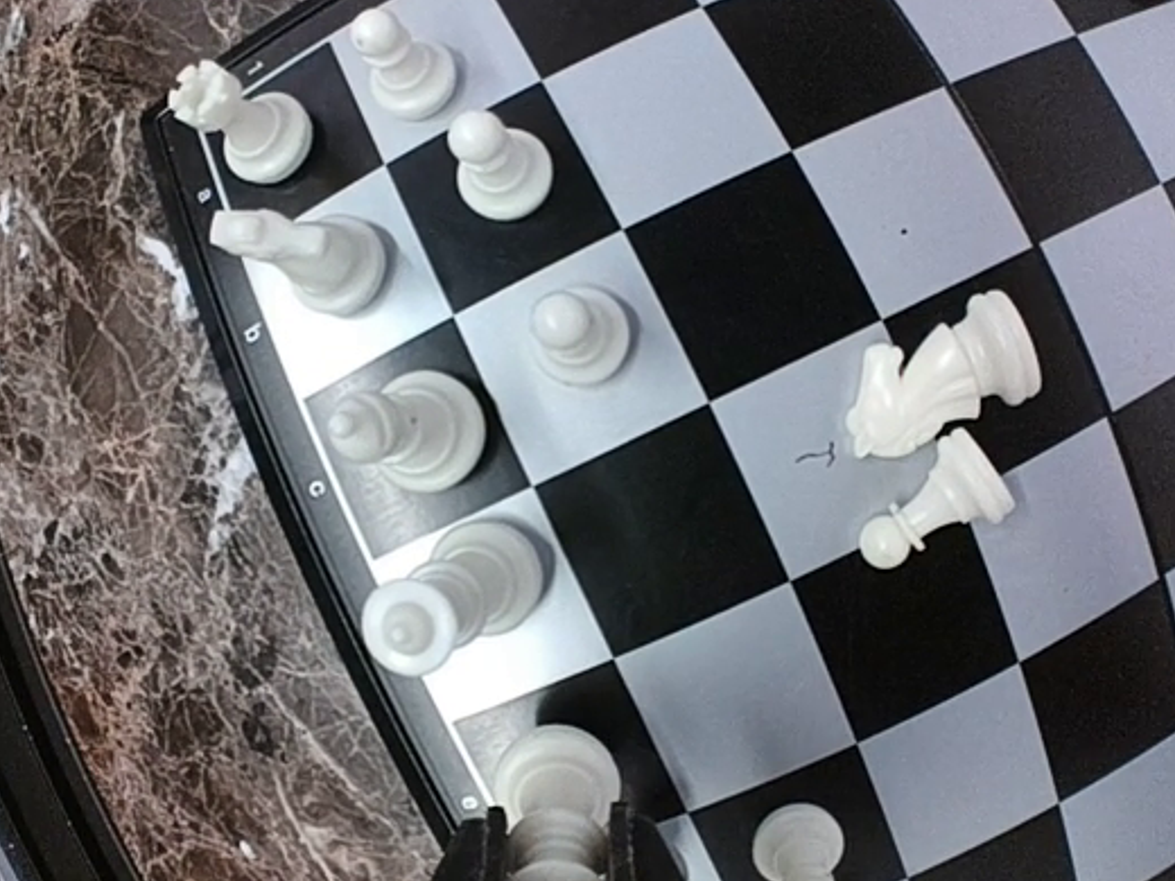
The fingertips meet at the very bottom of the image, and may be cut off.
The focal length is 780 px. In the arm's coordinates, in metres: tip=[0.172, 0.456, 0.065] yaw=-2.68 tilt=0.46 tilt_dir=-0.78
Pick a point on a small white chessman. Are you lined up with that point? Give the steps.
Small white chessman: pixel (977, 358)
Where the gripper would land: (567, 813)
Offset right in the picture ≈ 0.060 m
Offset up in the picture ≈ 0.066 m
Picture right, in the arm's axes = (cos(yaw), sin(yaw)) = (cos(-2.68), sin(-2.68)) = (-0.895, -0.445)
Picture up, in the arm's axes = (-sin(yaw), cos(yaw)) = (0.445, -0.895)
Move = offset right × picture right + offset up × picture up = 0.060 × (-0.895, -0.445) + 0.066 × (0.445, -0.895) = (-0.024, -0.086) m
New position = tip + move = (0.172, 0.456) + (-0.024, -0.086) = (0.148, 0.370) m
Distance to move = √((-0.024)² + (-0.086)²) = 0.089 m
Lined up (within 0.02 m)? 0.089 ≥ 0.02, so no
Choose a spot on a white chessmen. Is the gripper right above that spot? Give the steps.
White chessmen: pixel (265, 127)
Where the gripper would land: (567, 813)
Offset right in the picture ≈ -0.054 m
Offset up in the picture ≈ 0.111 m
Picture right, in the arm's axes = (cos(yaw), sin(yaw)) = (cos(-2.68), sin(-2.68)) = (-0.895, -0.445)
Picture up, in the arm's axes = (-sin(yaw), cos(yaw)) = (0.445, -0.895)
Move = offset right × picture right + offset up × picture up = -0.054 × (-0.895, -0.445) + 0.111 × (0.445, -0.895) = (0.098, -0.075) m
New position = tip + move = (0.172, 0.456) + (0.098, -0.075) = (0.270, 0.381) m
Distance to move = √(0.098² + (-0.075)²) = 0.123 m
Lined up (within 0.02 m)? 0.123 ≥ 0.02, so no
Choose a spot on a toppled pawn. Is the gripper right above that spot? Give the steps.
Toppled pawn: pixel (416, 75)
Where the gripper would land: (567, 813)
Offset right in the picture ≈ -0.027 m
Offset up in the picture ≈ 0.117 m
Picture right, in the arm's axes = (cos(yaw), sin(yaw)) = (cos(-2.68), sin(-2.68)) = (-0.895, -0.445)
Picture up, in the arm's axes = (-sin(yaw), cos(yaw)) = (0.445, -0.895)
Move = offset right × picture right + offset up × picture up = -0.027 × (-0.895, -0.445) + 0.117 × (0.445, -0.895) = (0.076, -0.093) m
New position = tip + move = (0.172, 0.456) + (0.076, -0.093) = (0.248, 0.363) m
Distance to move = √(0.076² + (-0.093)²) = 0.120 m
Lined up (within 0.02 m)? 0.120 ≥ 0.02, so no
